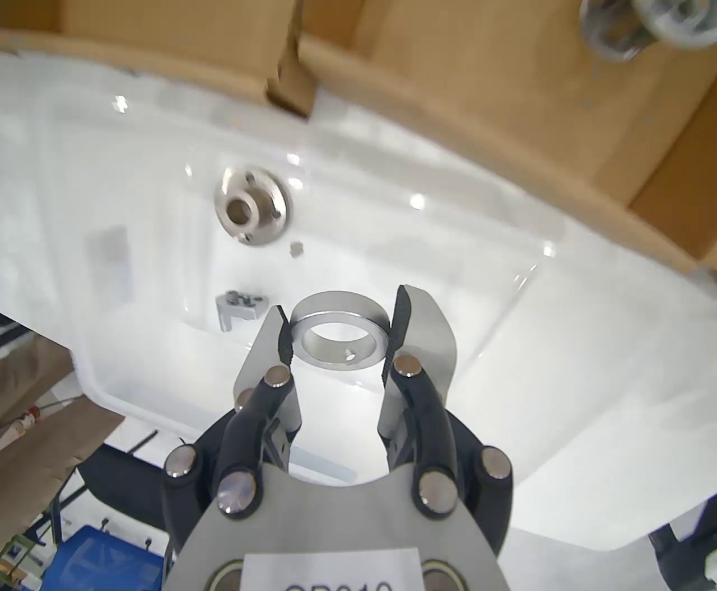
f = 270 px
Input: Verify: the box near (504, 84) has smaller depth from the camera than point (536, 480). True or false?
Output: True
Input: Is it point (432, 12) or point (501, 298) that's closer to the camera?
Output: point (432, 12)
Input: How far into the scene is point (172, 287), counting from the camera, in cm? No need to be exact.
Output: 26
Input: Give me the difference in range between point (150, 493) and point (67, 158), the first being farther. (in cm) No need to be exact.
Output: 64
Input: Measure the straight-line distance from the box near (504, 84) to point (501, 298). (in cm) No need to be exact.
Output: 15
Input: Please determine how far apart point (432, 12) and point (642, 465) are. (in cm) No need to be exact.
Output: 46
